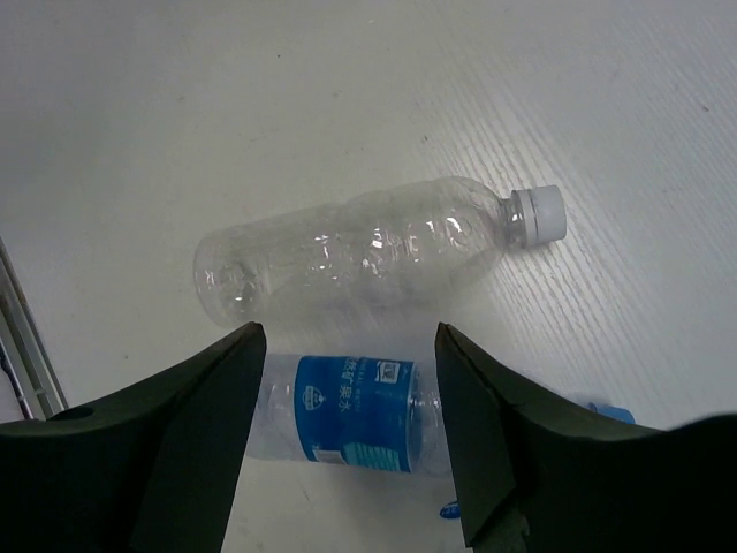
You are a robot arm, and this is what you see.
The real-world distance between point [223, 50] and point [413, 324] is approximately 24.0 cm.
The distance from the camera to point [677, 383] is 25.1 cm.
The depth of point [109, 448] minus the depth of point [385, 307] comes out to -23.1 cm.
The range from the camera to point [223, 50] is 32.5 cm.
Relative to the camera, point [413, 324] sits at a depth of 28.8 cm.
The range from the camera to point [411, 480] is 28.7 cm.
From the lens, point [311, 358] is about 25.5 cm away.
